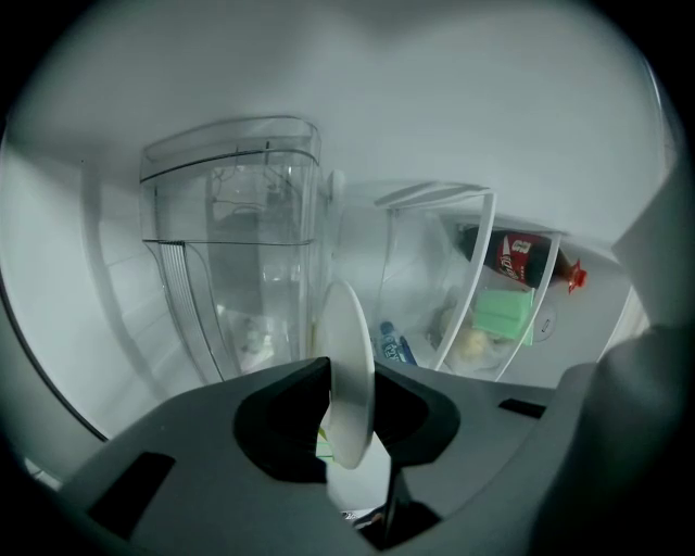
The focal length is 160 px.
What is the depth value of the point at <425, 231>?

39.9 centimetres

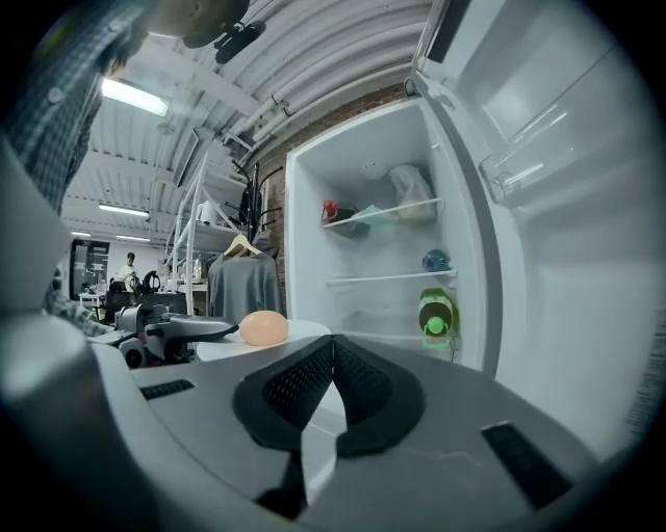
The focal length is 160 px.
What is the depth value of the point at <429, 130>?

29.1 centimetres

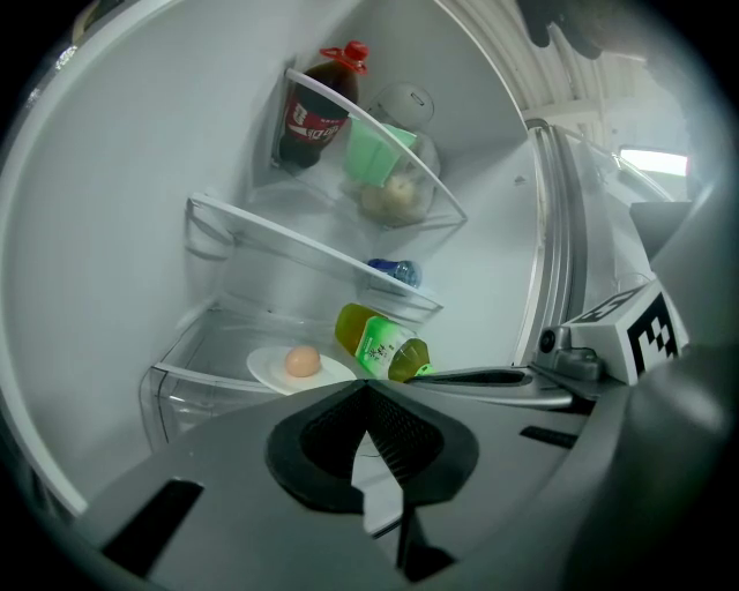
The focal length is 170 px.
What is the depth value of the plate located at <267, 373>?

18.1 centimetres

